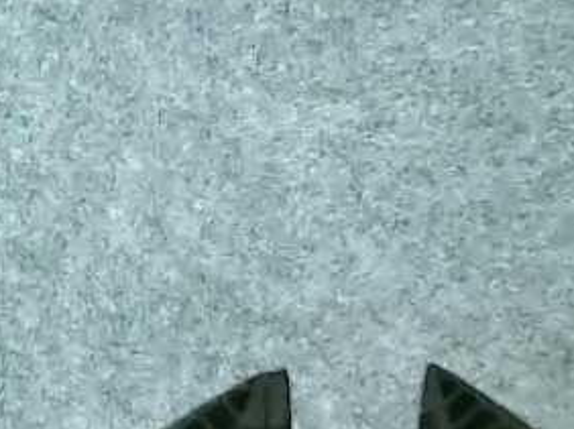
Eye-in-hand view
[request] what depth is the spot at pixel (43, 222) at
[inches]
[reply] 10.9
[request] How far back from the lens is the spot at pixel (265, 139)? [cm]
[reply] 24.2
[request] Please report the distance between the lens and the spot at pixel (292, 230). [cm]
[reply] 23.9
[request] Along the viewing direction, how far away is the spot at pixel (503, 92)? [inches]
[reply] 8.4
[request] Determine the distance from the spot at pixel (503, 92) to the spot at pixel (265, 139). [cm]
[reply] 6.4
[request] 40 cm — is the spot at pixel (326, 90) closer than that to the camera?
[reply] Yes
